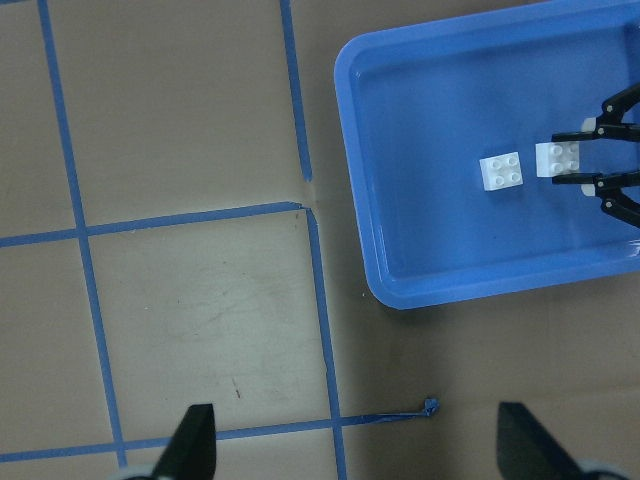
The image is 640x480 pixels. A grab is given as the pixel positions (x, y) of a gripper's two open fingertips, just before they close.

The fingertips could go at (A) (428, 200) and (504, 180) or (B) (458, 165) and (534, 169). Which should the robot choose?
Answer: B

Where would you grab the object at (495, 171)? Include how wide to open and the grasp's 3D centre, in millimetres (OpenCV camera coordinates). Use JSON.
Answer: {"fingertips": [[470, 178], [524, 165]], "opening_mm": 55, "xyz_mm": [174, -68, 466]}

